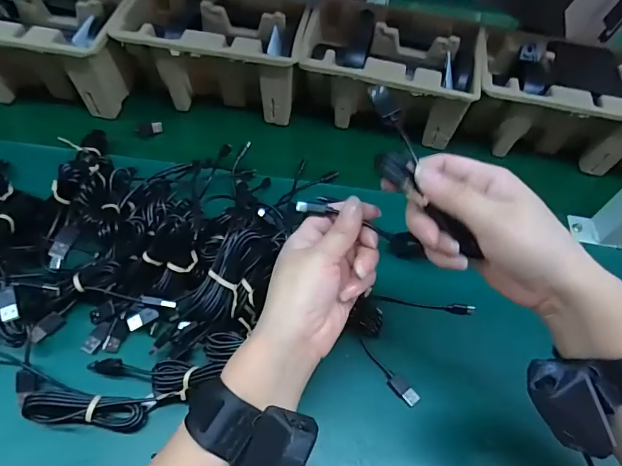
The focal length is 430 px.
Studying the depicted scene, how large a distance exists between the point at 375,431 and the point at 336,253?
187 mm

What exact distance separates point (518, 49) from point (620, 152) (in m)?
0.191

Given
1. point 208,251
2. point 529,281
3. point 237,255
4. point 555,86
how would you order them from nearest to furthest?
point 529,281 < point 237,255 < point 208,251 < point 555,86

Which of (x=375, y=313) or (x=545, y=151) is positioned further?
(x=545, y=151)

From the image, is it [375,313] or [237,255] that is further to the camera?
[375,313]

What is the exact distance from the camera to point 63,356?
39.8 cm

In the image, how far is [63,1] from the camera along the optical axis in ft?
1.871

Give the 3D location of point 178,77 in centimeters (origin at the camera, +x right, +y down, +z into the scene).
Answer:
(-17.0, -20.0, 56.5)

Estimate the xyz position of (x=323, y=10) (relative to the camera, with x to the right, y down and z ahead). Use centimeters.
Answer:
(1.8, -30.0, 58.5)

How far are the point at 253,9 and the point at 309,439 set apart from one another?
1.919ft

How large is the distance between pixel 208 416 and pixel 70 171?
281 mm

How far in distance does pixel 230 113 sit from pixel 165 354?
36.8cm

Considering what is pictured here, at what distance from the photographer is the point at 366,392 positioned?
1.281ft

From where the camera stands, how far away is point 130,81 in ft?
1.994

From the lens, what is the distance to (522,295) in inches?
10.31

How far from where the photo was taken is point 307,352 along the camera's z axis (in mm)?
276

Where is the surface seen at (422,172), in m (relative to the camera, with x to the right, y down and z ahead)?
(0.069, -0.037, 0.263)

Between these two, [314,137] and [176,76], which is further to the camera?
[314,137]

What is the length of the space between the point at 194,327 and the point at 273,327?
0.156 metres

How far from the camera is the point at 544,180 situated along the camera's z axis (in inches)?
24.63

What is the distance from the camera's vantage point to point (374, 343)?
1.349ft

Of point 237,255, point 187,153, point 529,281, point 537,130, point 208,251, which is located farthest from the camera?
point 187,153

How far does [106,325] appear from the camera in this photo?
15.99 inches
